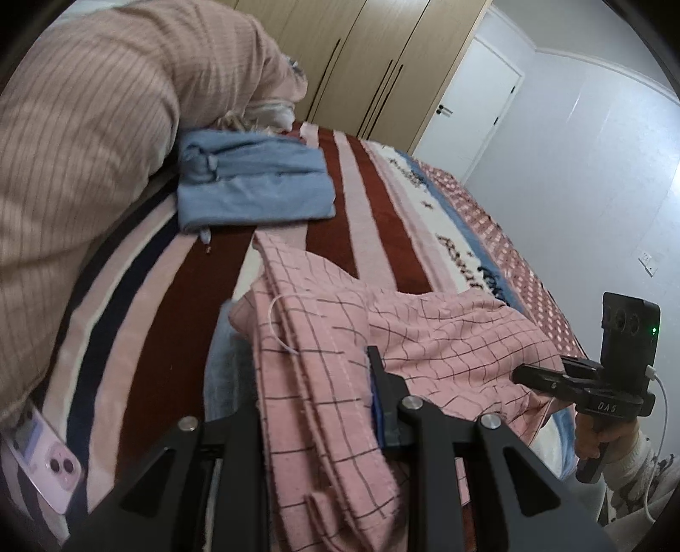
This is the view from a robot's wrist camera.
How much farther into the scene does point x=219, y=185 lie than point x=256, y=493 in m? Return JSON. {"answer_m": 0.303}
What's the distance from my viewpoint to point x=345, y=226 in m? Return JSON. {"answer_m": 0.454}
What's nearer the camera in this picture, point x=284, y=219 or point x=276, y=333? Return JSON. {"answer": "point x=276, y=333"}
